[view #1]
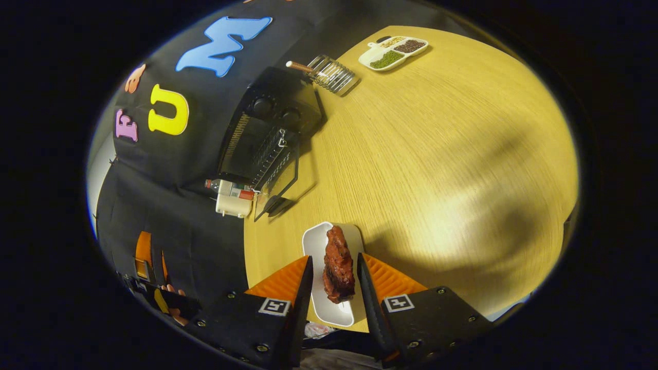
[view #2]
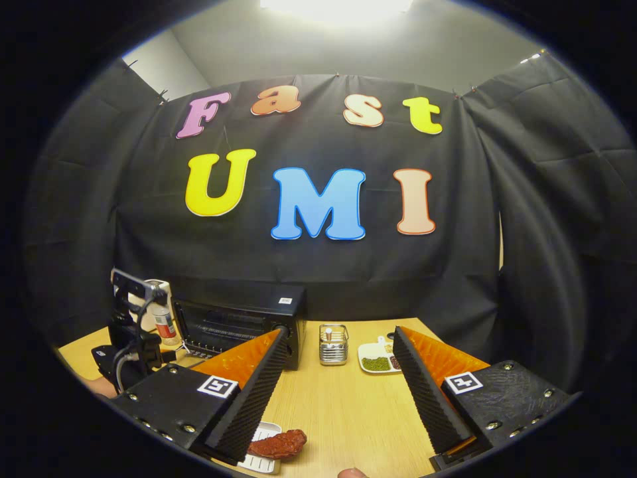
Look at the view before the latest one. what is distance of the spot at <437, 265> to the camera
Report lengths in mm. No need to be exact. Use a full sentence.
The spot at <437, 265> is at a depth of 107 millimeters.
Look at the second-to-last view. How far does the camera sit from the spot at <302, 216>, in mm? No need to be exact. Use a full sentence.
The range from the camera to the spot at <302, 216> is 308 millimeters.
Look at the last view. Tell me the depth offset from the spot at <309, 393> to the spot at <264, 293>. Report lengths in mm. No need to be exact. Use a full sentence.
From the camera, the spot at <264, 293> is more distant than the spot at <309, 393> by 204 millimeters.
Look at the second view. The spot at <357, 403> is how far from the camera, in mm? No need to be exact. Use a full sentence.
By my estimate, the spot at <357, 403> is 289 millimeters from the camera.
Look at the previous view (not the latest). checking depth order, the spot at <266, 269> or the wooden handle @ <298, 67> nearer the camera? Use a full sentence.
For the spot at <266, 269> versus the wooden handle @ <298, 67>, closer to the camera is the wooden handle @ <298, 67>.
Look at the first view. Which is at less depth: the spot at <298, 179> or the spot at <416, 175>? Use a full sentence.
Of the spot at <298, 179> and the spot at <416, 175>, nearest the camera position is the spot at <416, 175>.
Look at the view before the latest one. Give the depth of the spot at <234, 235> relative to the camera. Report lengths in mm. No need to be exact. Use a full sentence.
In camera coordinates, the spot at <234, 235> has a depth of 1179 millimeters.
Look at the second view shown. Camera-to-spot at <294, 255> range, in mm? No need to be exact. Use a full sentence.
The spot at <294, 255> lies at roughly 765 millimeters from the camera.
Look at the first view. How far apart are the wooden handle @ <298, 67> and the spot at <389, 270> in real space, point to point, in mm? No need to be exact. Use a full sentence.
From the wooden handle @ <298, 67> to the spot at <389, 270> it is 332 millimeters.
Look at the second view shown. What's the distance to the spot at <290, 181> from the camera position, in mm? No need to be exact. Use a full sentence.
The depth of the spot at <290, 181> is 773 millimeters.
